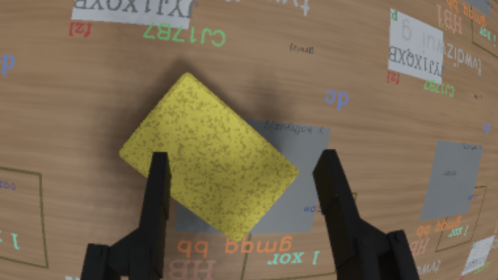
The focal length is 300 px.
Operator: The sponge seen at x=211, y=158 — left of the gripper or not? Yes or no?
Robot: Yes
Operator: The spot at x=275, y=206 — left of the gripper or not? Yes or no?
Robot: No
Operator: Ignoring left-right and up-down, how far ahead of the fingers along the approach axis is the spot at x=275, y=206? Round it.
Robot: 2 centimetres
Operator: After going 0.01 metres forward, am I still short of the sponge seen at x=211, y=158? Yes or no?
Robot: Yes
